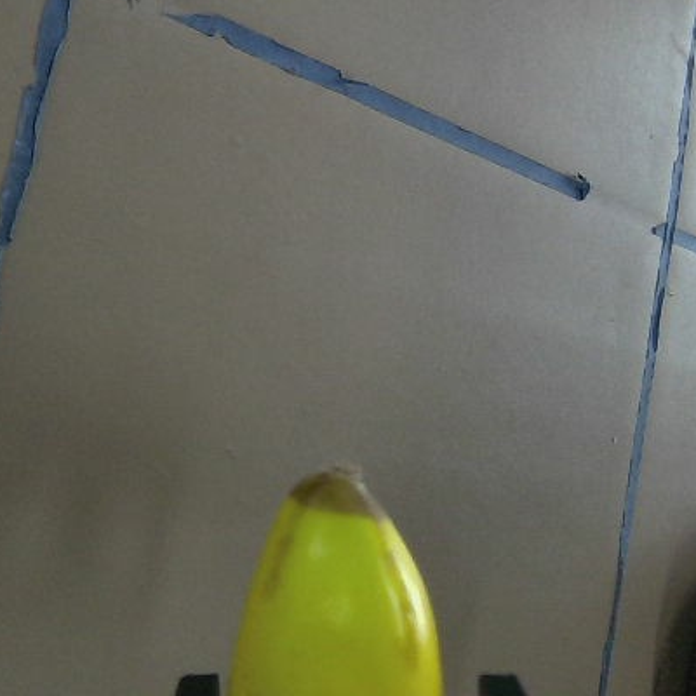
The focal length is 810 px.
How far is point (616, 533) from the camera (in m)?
0.484
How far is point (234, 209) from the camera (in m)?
0.326
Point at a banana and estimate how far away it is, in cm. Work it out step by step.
Position in the image: (338, 616)
Edges: (253, 582), (421, 582)
Span in pixels = 421 − 253 = 168 px
Actual span ≈ 3.1 cm
Depth = focal length × actual span / span in pixels = 810 × 3.1 / 168 = 14.9 cm
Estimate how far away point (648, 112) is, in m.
0.493
